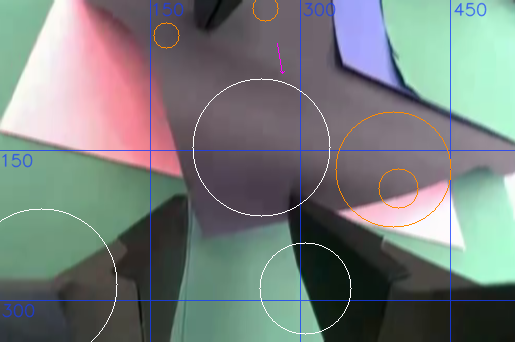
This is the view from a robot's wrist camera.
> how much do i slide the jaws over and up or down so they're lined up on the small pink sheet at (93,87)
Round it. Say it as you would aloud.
Left by two inches, up by one inch.
